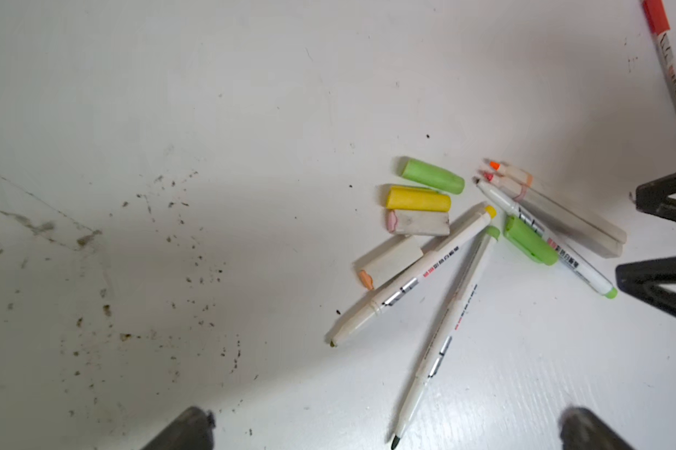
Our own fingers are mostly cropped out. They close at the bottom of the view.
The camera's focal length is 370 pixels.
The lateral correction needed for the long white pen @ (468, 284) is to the right.
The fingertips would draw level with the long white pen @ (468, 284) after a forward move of 12.2 cm.
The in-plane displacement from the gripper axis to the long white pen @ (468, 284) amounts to 5.1 cm right and 4.5 cm down.
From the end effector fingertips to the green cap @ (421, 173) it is 15.4 cm.
